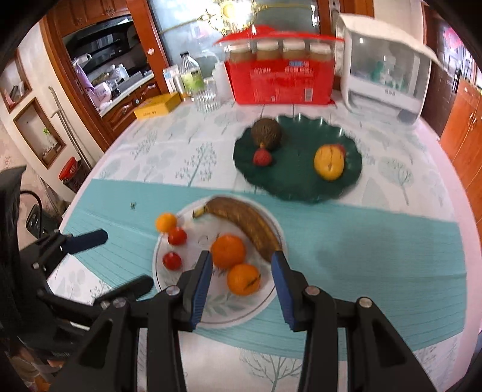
What's the minimum gripper opening that fits around the brown fuzzy fruit @ <265, 131>? (Unit: m)
0.057 m
Compute the depth of the brown fuzzy fruit @ <265, 131> in camera coordinates. (Unit: m)
0.312 m
Can you tell how far the yellow fruit @ <328, 161> is from the camera? (Unit: m)
0.254 m
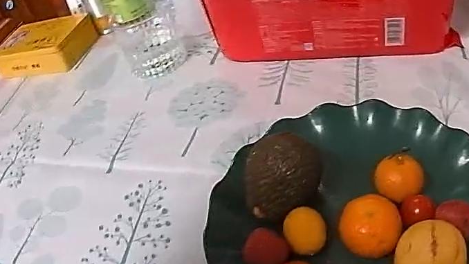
What's the minimum gripper opening that fits around the avocado? (Unit: m)
0.058 m
Compute the depth of the dark green plate in camera coordinates. (Unit: m)
0.372 m
Can you tell how far the yellow fruit @ <429, 262> is from the camera? (Unit: m)
0.239 m
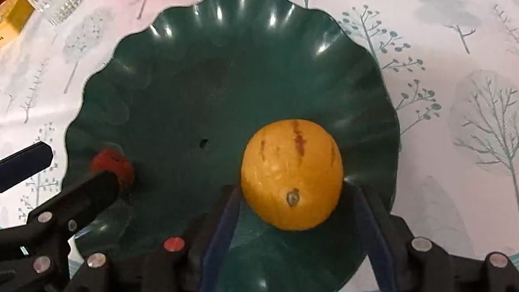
What's the minimum gripper opening that fits around the round yellow-orange fruit? (Unit: m)
0.046 m
Compute the depth of the round yellow-orange fruit in camera coordinates. (Unit: m)
0.110 m
Can you tell how far the green leaf-shaped dish is from the camera? (Unit: m)
0.189 m
